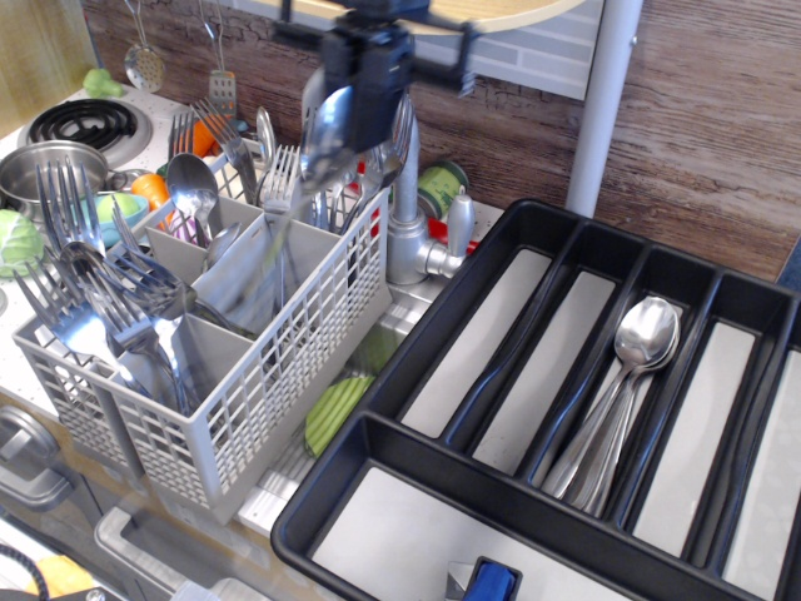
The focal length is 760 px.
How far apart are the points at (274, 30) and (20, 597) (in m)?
0.261
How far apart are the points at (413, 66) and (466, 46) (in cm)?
2.6
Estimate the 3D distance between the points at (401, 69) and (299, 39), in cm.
5.3
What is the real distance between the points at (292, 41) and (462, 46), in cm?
8.5
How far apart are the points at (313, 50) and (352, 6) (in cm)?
3.4
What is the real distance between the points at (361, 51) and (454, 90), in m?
0.048
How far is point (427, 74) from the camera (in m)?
0.340
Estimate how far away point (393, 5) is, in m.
0.329
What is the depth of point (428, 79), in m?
0.340
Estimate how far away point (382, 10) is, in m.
0.330
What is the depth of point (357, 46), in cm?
34.8
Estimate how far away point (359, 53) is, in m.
0.349
